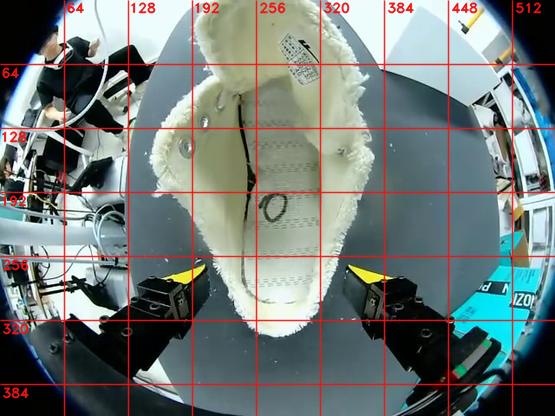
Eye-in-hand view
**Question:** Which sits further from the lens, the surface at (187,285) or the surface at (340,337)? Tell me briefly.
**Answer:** Looks like the surface at (340,337).

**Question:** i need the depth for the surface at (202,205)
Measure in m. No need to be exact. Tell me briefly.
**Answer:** Around 0.09 m.

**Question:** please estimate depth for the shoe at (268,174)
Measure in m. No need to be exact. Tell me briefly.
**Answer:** Roughly 0.16 m.

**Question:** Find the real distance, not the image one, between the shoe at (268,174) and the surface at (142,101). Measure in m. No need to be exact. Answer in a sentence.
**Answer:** I'd say 0.23 m.

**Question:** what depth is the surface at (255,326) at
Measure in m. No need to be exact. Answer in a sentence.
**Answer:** I'd say 0.11 m.

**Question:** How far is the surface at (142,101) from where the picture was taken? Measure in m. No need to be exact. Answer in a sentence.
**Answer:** Its depth is about 0.18 m.

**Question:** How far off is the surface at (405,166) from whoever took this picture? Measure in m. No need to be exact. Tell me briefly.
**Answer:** About 0.17 m from the camera.

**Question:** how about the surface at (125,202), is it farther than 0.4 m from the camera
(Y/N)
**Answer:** N

